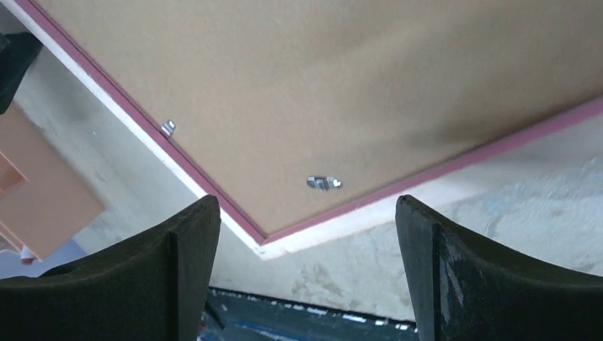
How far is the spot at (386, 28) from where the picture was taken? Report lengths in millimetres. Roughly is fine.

146 mm

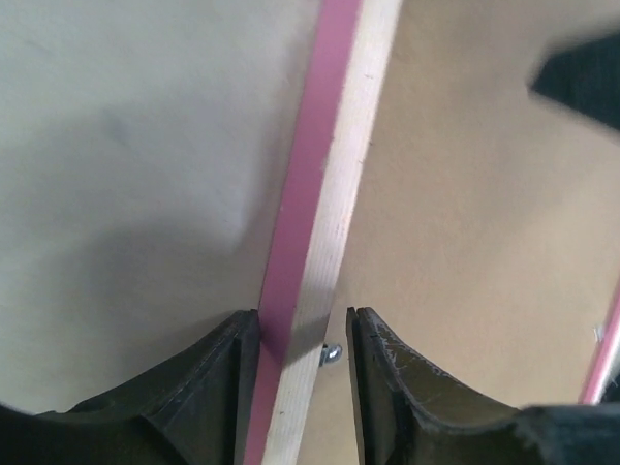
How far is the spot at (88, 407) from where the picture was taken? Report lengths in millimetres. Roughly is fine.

72 mm

